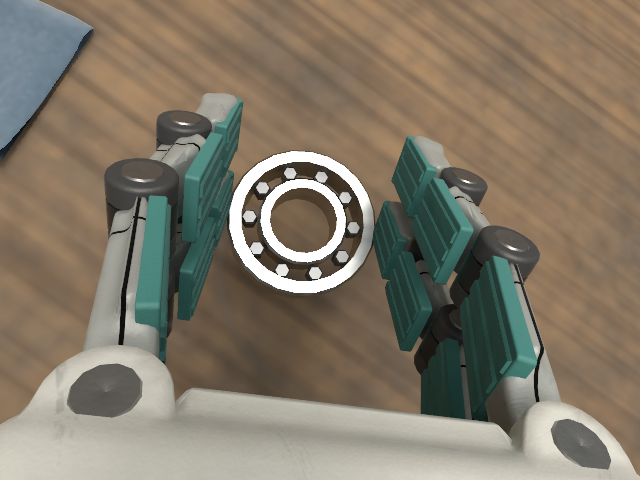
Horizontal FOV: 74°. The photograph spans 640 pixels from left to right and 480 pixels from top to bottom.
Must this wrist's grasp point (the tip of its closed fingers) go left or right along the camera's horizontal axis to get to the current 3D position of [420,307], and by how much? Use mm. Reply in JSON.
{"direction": "right", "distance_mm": 31}

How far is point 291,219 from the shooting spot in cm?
24.0

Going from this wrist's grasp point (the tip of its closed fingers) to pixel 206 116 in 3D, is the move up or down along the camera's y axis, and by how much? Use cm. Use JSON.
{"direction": "up", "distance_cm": 2.2}

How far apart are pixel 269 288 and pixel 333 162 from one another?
6.0 cm

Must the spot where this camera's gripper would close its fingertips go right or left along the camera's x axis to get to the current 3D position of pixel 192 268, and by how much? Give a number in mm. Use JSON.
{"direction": "left", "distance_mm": 32}

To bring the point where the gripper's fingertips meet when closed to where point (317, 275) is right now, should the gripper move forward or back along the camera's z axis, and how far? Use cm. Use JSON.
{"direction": "forward", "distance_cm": 2.5}

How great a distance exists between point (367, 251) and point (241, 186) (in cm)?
5.8

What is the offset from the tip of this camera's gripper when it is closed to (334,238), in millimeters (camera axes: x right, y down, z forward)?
(8, 13, 25)

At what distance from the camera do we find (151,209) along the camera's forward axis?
0.08m

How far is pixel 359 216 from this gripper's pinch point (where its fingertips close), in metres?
0.04

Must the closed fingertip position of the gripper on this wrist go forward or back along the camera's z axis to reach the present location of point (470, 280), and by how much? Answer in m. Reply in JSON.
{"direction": "back", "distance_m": 0.043}

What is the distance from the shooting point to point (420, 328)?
0.12m

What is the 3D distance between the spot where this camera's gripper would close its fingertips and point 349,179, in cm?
3.7

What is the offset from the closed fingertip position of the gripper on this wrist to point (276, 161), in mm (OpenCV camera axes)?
(-16, -19, 28)

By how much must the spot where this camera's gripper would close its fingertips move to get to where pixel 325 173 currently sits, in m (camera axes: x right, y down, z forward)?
(0.004, -0.015, 0.035)

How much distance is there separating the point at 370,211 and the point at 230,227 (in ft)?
0.19

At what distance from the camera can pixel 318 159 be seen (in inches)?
7.08

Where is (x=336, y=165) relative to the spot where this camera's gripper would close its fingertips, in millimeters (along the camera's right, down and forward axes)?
(9, -18, 33)

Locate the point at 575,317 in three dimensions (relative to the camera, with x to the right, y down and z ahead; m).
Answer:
(0.156, 0.047, 0.258)

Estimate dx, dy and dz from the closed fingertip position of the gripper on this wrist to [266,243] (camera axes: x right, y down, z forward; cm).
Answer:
(-1.9, 1.5, 2.1)
